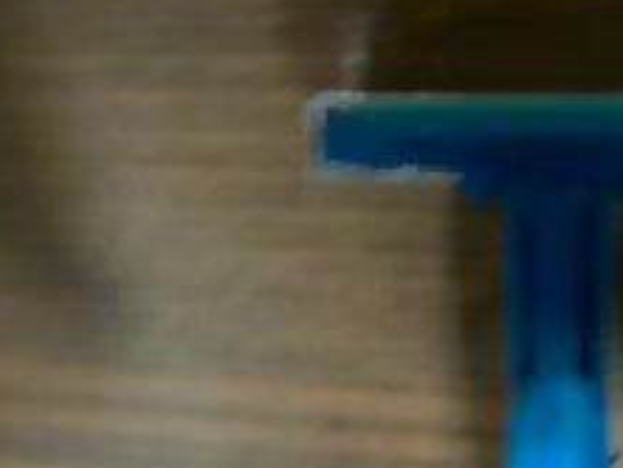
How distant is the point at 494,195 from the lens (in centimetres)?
7.9

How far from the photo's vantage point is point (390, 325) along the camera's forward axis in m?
0.11

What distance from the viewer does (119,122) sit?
0.326ft

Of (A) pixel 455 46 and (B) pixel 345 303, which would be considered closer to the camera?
(A) pixel 455 46

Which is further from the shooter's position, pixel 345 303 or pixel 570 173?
pixel 345 303

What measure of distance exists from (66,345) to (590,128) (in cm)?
7.5

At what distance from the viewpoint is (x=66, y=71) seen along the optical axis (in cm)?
9.7

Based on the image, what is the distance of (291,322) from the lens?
0.11 m

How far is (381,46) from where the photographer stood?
87 millimetres

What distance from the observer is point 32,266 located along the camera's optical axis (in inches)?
4.49

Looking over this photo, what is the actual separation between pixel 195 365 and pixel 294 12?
0.05 metres

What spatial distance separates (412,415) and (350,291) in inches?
0.79

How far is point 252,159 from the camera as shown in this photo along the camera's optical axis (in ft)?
0.32

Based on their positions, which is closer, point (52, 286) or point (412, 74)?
point (412, 74)

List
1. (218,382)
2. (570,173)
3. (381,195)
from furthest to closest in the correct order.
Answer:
1. (218,382)
2. (381,195)
3. (570,173)

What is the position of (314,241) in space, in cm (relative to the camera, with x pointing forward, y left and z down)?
(10.2, -0.1, 0.1)

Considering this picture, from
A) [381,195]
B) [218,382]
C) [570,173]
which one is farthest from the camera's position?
[218,382]

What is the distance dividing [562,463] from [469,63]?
0.04 m

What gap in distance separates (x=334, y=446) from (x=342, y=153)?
52 mm

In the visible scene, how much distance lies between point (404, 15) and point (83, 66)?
3.4cm

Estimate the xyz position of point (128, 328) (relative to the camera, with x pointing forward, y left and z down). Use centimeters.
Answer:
(11.6, 2.2, 1.2)

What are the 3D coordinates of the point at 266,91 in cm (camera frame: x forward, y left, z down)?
(9.3, 0.4, -1.4)

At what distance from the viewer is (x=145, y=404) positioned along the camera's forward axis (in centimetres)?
12.4
